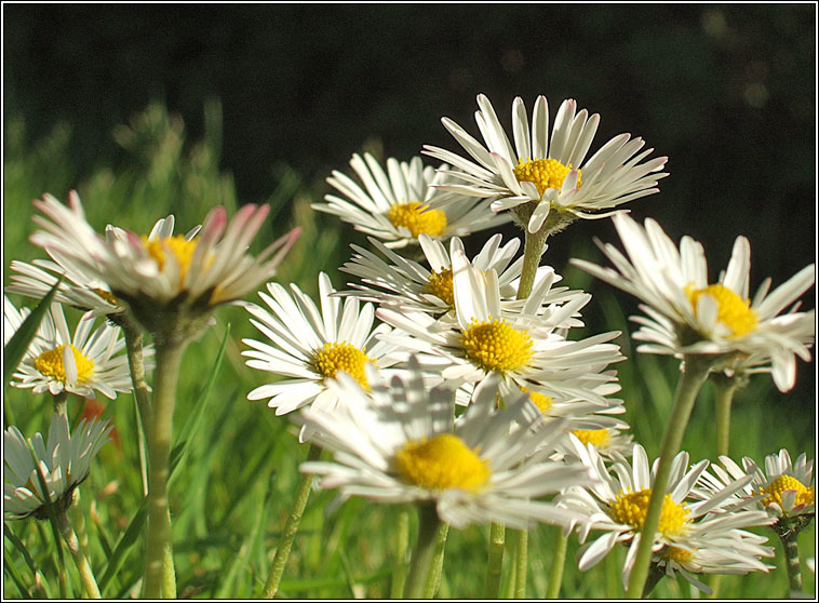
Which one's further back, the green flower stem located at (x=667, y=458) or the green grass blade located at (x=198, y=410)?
the green grass blade
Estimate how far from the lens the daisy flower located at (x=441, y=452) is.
About 0.099 m.
